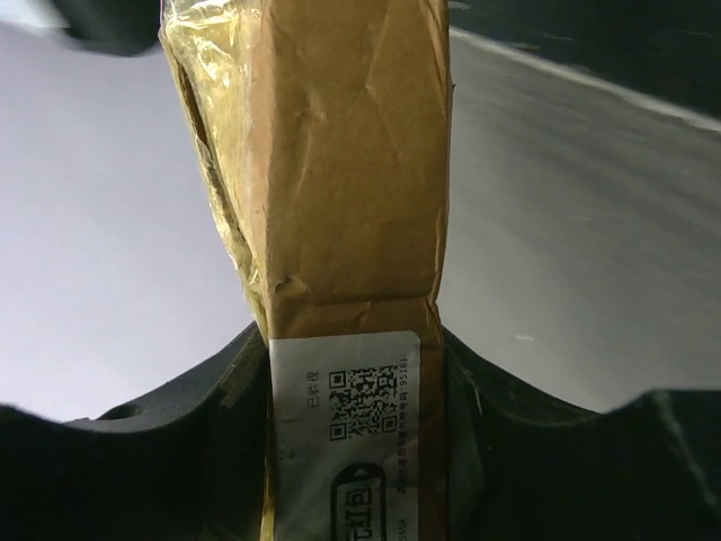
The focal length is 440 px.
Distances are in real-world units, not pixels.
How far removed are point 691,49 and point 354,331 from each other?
0.107 meters

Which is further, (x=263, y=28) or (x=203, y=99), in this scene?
(x=203, y=99)

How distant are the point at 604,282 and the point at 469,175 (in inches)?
3.50

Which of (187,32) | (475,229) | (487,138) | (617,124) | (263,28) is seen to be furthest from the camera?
(475,229)

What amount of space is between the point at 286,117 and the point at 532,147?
0.125 metres

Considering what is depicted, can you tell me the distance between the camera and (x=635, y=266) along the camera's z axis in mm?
162

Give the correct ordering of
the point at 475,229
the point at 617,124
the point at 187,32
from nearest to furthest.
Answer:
1. the point at 187,32
2. the point at 617,124
3. the point at 475,229

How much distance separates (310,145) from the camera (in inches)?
3.60

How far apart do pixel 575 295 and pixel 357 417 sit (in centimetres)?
15.0

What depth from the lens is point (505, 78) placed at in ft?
0.563

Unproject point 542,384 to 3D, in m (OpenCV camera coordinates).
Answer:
(0.122, 0.076, 0.297)

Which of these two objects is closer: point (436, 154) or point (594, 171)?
point (436, 154)

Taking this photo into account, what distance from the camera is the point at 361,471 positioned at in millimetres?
101

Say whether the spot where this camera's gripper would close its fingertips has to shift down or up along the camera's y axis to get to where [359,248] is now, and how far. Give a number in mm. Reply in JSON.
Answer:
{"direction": "up", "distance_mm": 23}

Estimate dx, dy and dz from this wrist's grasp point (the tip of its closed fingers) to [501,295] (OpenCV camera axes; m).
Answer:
(0.092, -0.004, 0.131)

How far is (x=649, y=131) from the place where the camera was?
129mm

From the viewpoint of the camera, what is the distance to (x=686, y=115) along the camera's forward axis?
0.383 ft

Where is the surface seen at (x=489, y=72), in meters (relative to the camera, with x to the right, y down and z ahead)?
(0.052, -0.081, 0.178)

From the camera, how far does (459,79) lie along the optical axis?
19.9 centimetres

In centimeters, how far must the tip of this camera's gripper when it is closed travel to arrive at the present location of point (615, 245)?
10.5

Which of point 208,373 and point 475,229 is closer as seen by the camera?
point 208,373

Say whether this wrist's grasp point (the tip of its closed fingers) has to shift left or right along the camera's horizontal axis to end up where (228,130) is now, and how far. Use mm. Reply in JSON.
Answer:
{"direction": "left", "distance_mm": 28}

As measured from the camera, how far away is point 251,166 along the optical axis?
0.094 m

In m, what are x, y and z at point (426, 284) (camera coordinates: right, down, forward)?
(0.014, 0.003, 0.098)

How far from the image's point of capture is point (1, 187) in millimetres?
442

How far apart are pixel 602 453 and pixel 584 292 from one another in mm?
188

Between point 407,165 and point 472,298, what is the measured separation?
24.9cm
